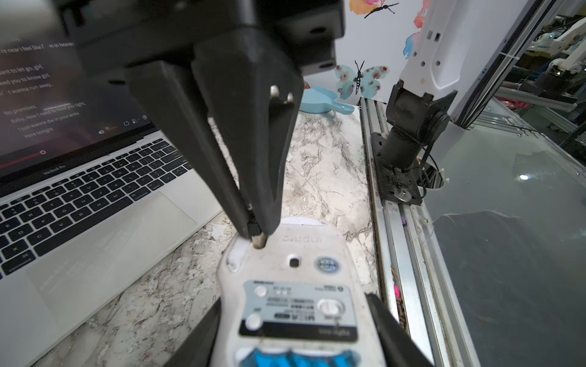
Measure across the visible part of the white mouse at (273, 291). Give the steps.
Real size ≈ 5.6 cm
Endpoints: (220, 291), (364, 291)
Apparent size = 364 − 220 = 144 px
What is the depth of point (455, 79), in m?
0.28
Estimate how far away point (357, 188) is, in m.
0.37
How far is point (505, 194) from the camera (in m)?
0.41
